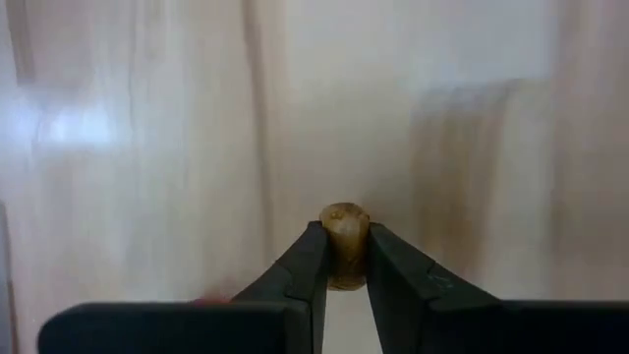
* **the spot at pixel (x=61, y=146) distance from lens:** 14.4 centimetres
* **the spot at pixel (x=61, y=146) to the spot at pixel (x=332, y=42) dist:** 13.1 centimetres
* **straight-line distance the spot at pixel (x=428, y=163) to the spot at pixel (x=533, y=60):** 4.5 centimetres
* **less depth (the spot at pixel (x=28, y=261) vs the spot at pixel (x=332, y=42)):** the spot at pixel (x=332, y=42)
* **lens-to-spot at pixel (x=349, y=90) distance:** 11.3 centimetres
